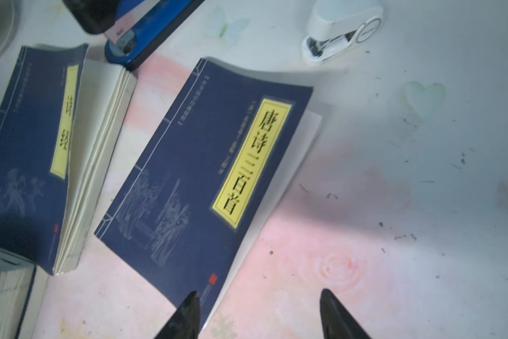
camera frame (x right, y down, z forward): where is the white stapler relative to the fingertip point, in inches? (2.8, -6.5, 2.4)
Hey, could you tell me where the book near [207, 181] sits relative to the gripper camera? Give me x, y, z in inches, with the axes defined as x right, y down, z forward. (-1.6, 0.0, 7.1)
